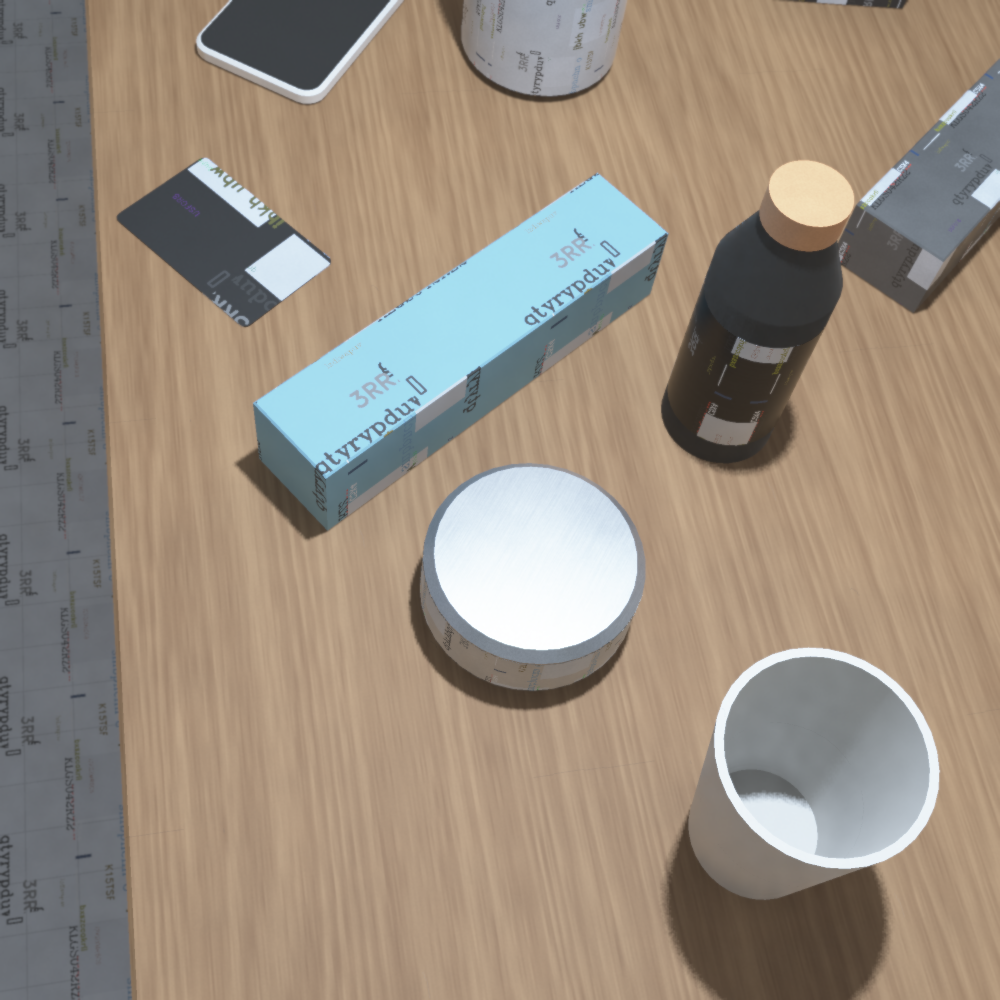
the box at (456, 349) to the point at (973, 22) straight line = 385 millimetres.
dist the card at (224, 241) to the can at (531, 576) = 225 millimetres.
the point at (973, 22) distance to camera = 736 millimetres.
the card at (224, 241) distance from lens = 616 millimetres.
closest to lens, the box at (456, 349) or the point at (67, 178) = The box at (456, 349).
